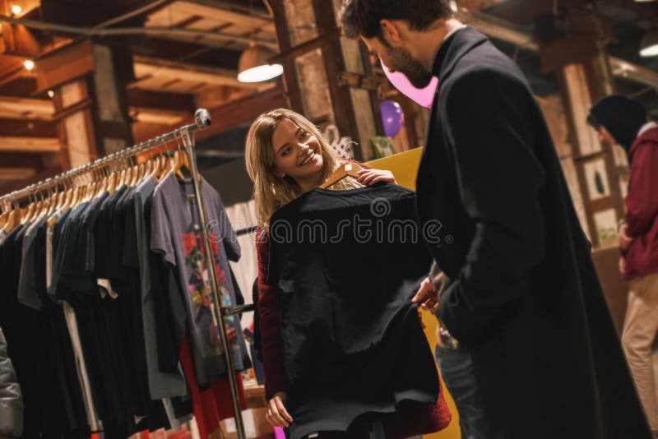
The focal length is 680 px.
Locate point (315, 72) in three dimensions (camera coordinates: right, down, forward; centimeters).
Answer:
(-10, -105, 483)

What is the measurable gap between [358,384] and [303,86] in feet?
10.5

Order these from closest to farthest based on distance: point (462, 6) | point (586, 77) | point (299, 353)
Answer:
point (299, 353)
point (462, 6)
point (586, 77)

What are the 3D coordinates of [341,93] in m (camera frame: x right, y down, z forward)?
(0.09, -0.87, 4.68)

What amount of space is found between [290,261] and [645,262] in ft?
8.90

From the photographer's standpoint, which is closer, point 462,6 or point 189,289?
point 189,289

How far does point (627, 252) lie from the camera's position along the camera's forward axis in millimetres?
4234

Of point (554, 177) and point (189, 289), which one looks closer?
point (554, 177)

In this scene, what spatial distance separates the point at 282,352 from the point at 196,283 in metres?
1.07

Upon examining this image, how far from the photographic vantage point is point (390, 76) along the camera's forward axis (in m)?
2.15

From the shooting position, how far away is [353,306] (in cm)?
212

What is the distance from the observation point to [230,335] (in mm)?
3295

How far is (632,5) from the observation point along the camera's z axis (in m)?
8.74

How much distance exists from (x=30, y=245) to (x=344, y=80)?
232 cm

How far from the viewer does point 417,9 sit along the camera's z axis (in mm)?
1537

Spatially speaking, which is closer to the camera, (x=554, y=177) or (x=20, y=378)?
(x=554, y=177)

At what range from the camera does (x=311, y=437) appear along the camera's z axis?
2283 millimetres

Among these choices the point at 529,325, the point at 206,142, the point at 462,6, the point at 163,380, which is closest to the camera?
the point at 529,325

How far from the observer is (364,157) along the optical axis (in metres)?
4.64

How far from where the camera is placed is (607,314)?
1430 millimetres

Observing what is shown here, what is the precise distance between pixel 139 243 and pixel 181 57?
579 cm

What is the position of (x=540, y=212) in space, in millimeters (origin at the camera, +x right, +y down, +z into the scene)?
(411, -14, 1314)

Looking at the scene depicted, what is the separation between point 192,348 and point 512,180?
2.21 meters
